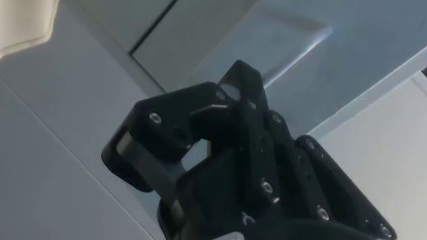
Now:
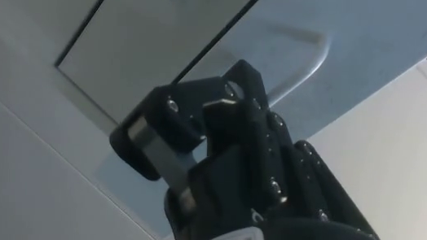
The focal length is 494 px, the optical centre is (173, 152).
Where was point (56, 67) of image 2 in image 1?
[130, 54]
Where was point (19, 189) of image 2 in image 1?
[50, 203]
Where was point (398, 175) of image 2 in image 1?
[419, 213]
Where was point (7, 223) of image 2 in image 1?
[35, 235]
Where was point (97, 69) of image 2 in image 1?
[165, 57]
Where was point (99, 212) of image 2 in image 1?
[125, 231]
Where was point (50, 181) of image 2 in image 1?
[80, 197]
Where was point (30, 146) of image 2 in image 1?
[65, 162]
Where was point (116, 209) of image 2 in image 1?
[141, 229]
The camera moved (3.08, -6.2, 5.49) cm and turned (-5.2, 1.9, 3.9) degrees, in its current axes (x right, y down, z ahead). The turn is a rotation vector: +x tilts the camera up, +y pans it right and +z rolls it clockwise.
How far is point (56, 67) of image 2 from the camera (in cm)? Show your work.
Same point in image 1: (130, 54)
Lens distortion: small
With the camera's turn undone = (130, 54) rotated by (5.2, -1.9, -3.9) degrees = (104, 10)
Disparity in y = 10 − 67 = -57 px
Pixels from centre = 10 − 152 = -142 px
Depth = (focal length × move down − pixels from centre × move ahead) ÷ disparity = (494 × (-6.2) − (-142) × 5.49) ÷ (-57) = (-3062.8 − (-779.58)) ÷ (-57) = -2283.22 ÷ (-57) = 40.1 cm
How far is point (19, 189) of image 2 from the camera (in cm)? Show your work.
Same point in image 1: (50, 203)
Lens distortion: small
With the camera's turn undone = (50, 203) rotated by (5.2, -1.9, -3.9) degrees = (36, 167)
Disparity in y = 167 − 189 = -22 px
Pixels from centre = 167 − 152 = 15 px
Depth = (focal length × move down − pixels from centre × move ahead) ÷ disparity = (494 × (-6.2) − 15 × 5.49) ÷ (-22) = (-3062.8 − 82.35) ÷ (-22) = -3145.15 ÷ (-22) = 143.0 cm
